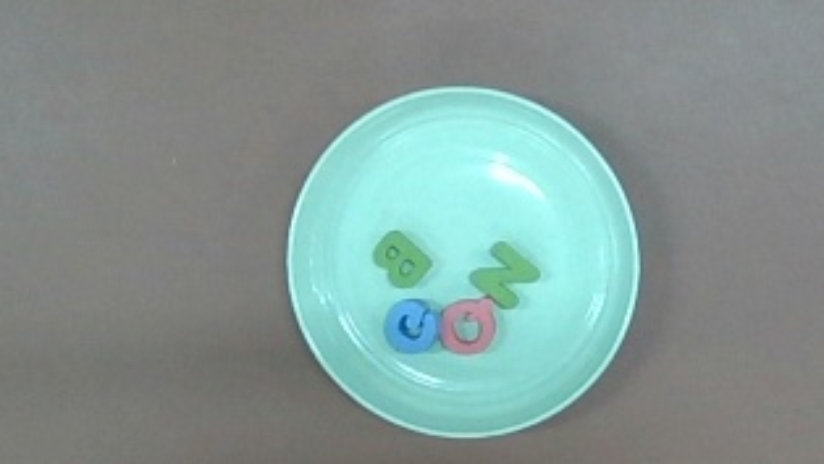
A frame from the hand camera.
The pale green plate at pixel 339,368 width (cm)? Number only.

20.0

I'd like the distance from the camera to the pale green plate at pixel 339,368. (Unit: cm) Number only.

58.5

